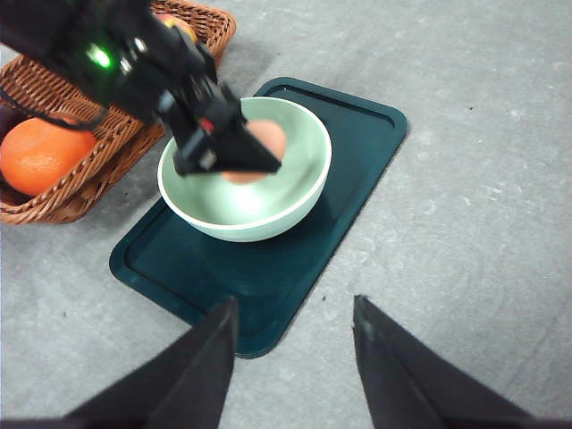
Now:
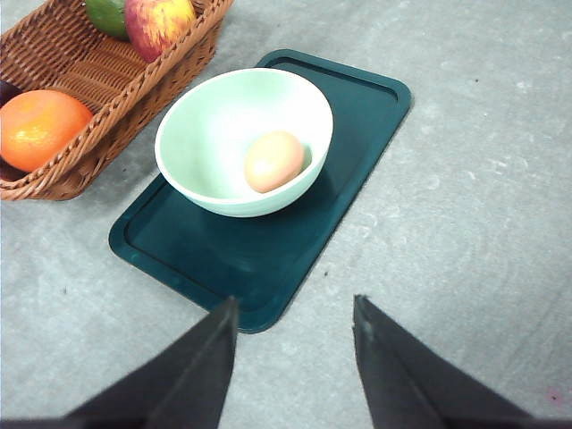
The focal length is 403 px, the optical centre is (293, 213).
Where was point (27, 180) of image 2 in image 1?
[31, 205]
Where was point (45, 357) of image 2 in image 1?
[43, 381]
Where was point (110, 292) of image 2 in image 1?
[109, 316]
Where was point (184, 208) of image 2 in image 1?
[184, 232]
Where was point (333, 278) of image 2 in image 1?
[331, 302]
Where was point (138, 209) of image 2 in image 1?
[139, 233]
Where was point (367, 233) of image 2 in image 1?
[365, 258]
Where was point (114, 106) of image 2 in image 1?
[118, 132]
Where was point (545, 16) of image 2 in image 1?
[537, 46]
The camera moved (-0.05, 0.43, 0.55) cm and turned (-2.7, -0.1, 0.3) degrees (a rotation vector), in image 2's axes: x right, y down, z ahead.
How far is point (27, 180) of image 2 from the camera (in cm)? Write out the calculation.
In image 1: (31, 205)
Lens distortion: small
Without the rotation = (31, 205) rotated by (2.7, 0.1, -0.3) degrees = (31, 187)
Shift in y = 187 - 180 = 7 px, too small to triangulate
Estimated depth: about 30.0 cm
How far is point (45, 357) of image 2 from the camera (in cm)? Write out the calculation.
In image 1: (43, 381)
Lens distortion: small
Without the rotation = (43, 381) rotated by (2.7, 0.1, -0.3) degrees = (49, 360)
Shift in x = 49 - 45 = 4 px, too small to triangulate
Estimated depth: about 29.4 cm
